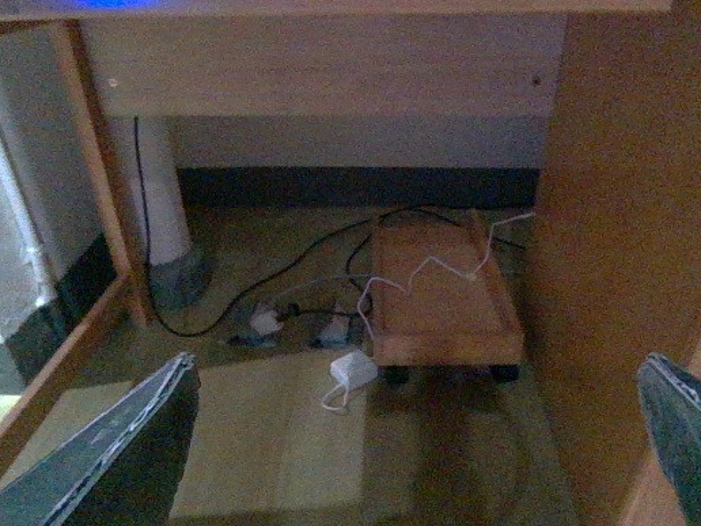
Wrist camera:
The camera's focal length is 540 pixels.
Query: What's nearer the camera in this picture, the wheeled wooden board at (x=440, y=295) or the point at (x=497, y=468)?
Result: point at (x=497, y=468)
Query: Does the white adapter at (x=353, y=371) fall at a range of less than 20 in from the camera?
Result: No
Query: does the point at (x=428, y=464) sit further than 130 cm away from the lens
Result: No
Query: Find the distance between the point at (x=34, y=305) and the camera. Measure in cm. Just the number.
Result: 95.8
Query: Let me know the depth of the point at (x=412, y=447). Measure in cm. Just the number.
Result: 80.8
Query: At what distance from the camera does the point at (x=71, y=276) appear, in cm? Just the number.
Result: 101.4
